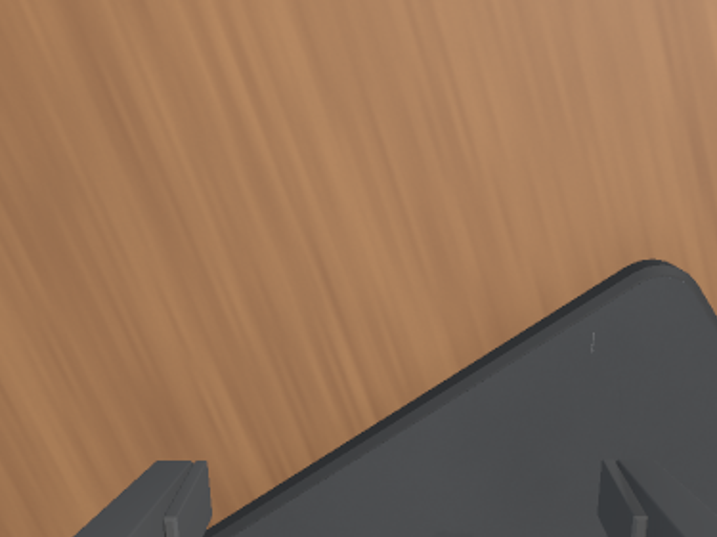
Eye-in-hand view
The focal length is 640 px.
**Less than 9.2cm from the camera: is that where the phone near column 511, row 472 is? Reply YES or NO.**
NO

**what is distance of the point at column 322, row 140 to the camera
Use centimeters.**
13cm, roughly.

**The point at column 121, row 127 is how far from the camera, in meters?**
About 0.13m from the camera.

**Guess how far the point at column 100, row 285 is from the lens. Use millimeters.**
I'd say 142mm.

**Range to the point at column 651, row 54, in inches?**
5in from the camera.

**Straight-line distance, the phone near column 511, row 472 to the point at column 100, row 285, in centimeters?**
Approximately 10cm.

